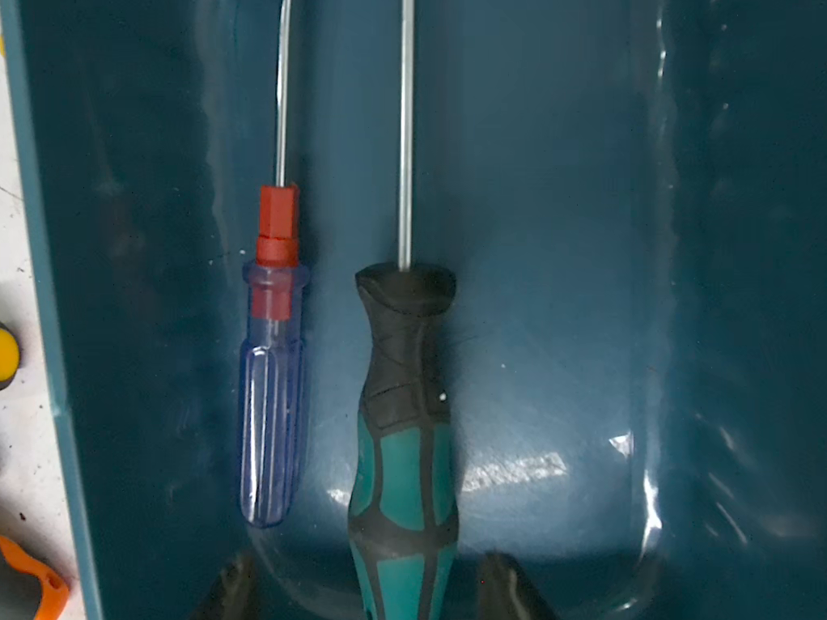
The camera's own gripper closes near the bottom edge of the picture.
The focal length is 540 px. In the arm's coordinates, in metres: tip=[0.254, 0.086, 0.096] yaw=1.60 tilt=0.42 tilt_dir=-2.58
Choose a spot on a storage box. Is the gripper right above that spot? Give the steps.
Storage box: at (114, 225)
Spot straight below the gripper: (412, 456)
Offset right in the image ~ -0.077 m
Offset up in the image ~ 0.058 m
Image right, in the arm's axes = (cos(yaw), sin(yaw)) = (cos(1.60), sin(1.60)) = (-0.029, 1.000)
Image up, in the arm's axes = (-sin(yaw), cos(yaw)) = (-1.000, -0.029)
Move = offset right * image right + offset up * image up = -0.077 * (-0.029, 1.000) + 0.058 * (-1.000, -0.029) = (-0.056, -0.079) m
Goal = tip + move = (0.254, 0.086) + (-0.056, -0.079) = (0.198, 0.007) m
Distance to move = sqrt((-0.056)**2 + (-0.079)**2) = 0.097 m
Lined up (within 0.02 m)? 0.097 >= 0.02, so no
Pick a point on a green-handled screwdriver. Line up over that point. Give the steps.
Green-handled screwdriver: at (405, 443)
Spot straight below the gripper: (412, 456)
Offset right in the image ~ -0.002 m
Offset up in the image ~ 0.003 m
Image right, in the arm's axes = (cos(yaw), sin(yaw)) = (cos(1.60), sin(1.60)) = (-0.029, 1.000)
Image up, in the arm's axes = (-sin(yaw), cos(yaw)) = (-1.000, -0.029)
Move = offset right * image right + offset up * image up = -0.002 * (-0.029, 1.000) + 0.003 * (-1.000, -0.029) = (-0.003, -0.002) m
Goal = tip + move = (0.254, 0.086) + (-0.003, -0.002) = (0.251, 0.084) m
Distance to move = sqrt((-0.003)**2 + (-0.002)**2) = 0.004 m
Lined up already (within 0.02 m)? 0.004 < 0.02, so yes
